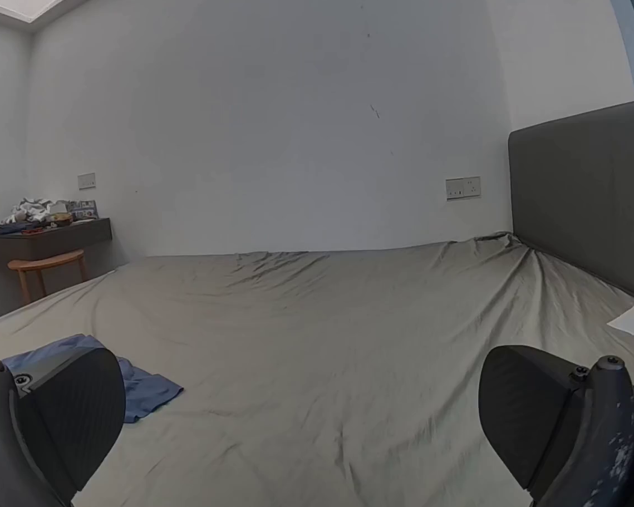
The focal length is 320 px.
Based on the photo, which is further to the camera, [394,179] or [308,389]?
[394,179]

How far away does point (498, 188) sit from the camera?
4.447ft

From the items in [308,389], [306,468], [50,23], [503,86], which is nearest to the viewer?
[306,468]

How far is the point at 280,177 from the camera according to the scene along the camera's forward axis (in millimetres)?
1482

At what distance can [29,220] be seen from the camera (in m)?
1.422

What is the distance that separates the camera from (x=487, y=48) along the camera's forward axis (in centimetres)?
118.1

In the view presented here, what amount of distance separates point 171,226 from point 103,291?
61.9 centimetres

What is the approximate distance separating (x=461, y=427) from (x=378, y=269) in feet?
2.704

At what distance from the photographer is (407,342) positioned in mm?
686

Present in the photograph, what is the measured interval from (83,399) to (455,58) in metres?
1.672

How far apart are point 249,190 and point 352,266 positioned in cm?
65.3

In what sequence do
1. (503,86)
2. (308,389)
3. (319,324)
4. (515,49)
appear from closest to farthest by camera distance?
1. (308,389)
2. (319,324)
3. (515,49)
4. (503,86)

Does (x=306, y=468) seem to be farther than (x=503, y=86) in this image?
No

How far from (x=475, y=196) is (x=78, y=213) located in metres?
2.254

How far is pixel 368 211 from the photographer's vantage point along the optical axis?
147.0cm

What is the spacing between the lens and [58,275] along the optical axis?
1.371 metres

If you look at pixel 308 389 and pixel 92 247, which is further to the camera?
pixel 92 247

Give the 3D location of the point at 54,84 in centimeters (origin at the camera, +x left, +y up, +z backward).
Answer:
(190.6, 111.9, -150.8)

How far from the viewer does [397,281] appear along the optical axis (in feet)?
3.471

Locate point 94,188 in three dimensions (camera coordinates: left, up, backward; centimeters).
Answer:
(141.0, 35.3, -165.1)

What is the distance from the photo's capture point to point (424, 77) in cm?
127.0

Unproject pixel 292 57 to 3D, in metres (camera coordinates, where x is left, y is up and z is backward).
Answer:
(0.115, 0.942, -1.323)

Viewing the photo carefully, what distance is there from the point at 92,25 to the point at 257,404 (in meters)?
2.409
